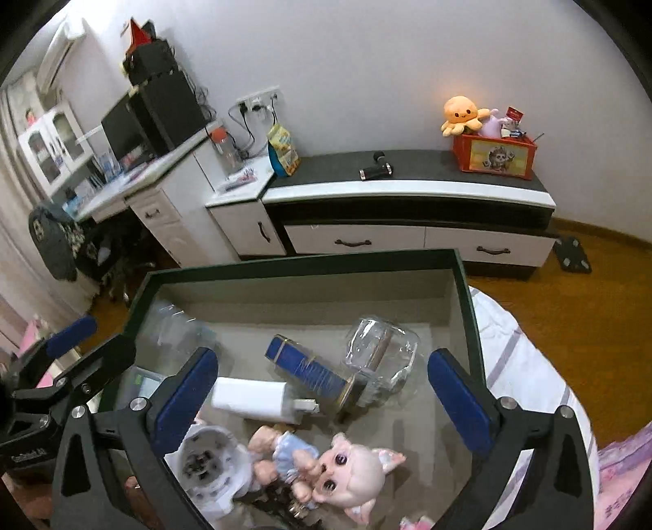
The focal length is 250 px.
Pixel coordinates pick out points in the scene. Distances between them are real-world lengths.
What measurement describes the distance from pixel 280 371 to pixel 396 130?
43.33 inches

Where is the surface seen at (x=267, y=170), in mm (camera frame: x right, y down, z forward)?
(-246, -499, 1054)

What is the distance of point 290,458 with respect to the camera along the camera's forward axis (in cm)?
10.8

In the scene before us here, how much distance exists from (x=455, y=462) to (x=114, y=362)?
0.656 feet

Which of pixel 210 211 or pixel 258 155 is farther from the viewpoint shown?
pixel 258 155

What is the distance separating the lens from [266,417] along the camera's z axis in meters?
0.126

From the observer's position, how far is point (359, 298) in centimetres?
18.9

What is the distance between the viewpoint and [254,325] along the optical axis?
214mm

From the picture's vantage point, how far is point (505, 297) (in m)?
0.853

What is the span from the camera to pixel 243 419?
0.163 m

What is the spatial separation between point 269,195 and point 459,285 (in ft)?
3.125

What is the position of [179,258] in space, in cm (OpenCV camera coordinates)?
(-74.9, -11.3, 117.5)

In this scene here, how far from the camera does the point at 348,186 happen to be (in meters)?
0.875

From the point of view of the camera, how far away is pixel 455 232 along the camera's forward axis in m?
0.825

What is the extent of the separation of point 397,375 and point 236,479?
124mm

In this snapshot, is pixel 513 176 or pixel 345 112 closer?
pixel 513 176

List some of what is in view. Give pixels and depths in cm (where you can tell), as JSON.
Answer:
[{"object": "glass jar", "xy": [381, 354]}, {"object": "pig doll", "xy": [346, 468], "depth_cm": 10.0}, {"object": "white charger", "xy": [253, 398], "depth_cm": 13.2}, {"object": "low cabinet", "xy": [407, 191], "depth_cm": 77.9}, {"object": "box", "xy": [301, 261], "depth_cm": 17.9}]

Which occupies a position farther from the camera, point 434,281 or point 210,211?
point 210,211
